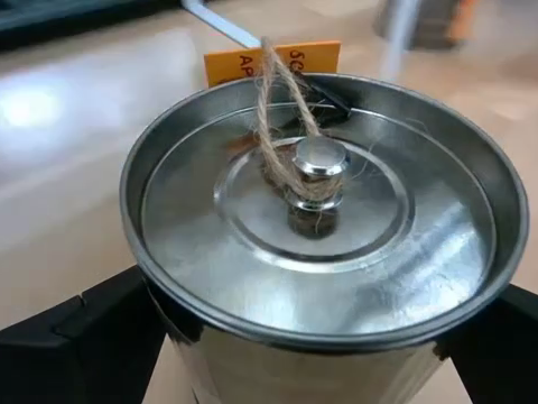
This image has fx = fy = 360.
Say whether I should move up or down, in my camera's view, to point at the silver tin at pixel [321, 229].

up

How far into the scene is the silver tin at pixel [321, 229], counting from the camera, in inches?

3 in

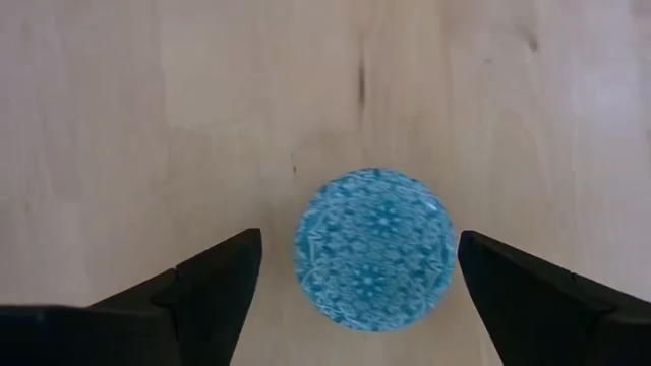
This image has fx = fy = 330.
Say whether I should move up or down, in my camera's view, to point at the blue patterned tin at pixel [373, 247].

down

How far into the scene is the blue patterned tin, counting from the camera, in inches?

5 in

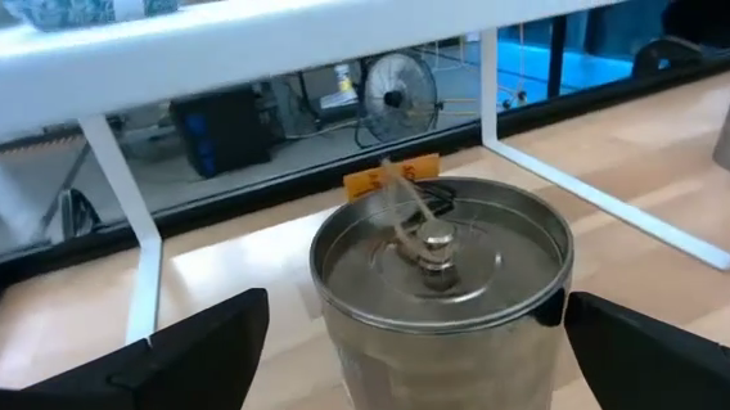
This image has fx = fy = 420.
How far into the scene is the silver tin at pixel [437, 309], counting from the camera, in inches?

4 in

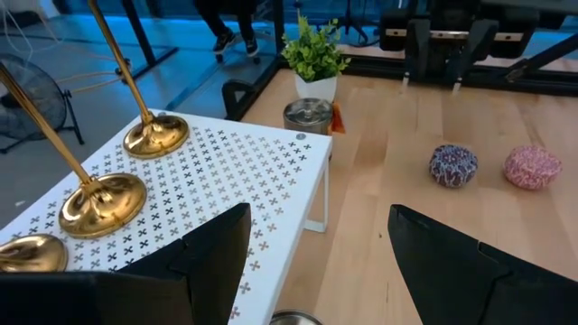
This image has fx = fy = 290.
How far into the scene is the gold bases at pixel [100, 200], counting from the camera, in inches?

9 in

